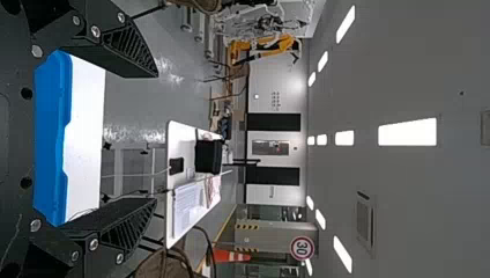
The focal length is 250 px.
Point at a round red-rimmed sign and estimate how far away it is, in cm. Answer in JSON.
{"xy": [302, 243], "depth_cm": 485.2}
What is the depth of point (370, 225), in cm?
373.0
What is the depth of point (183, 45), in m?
3.313
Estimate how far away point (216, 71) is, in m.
5.027
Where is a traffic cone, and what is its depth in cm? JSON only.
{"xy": [225, 257], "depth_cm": 467.7}
